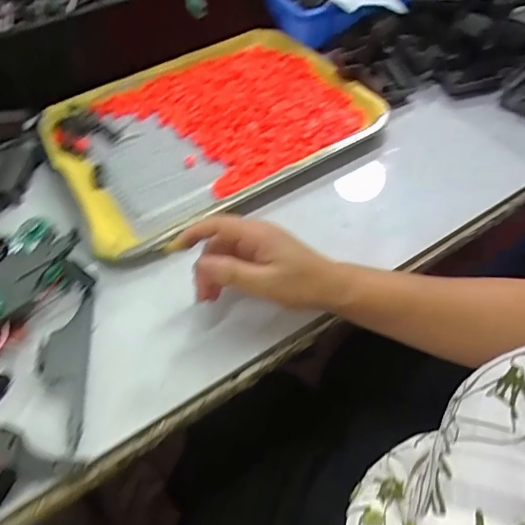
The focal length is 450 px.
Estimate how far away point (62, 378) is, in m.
0.345
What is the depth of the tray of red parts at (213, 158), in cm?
50.7
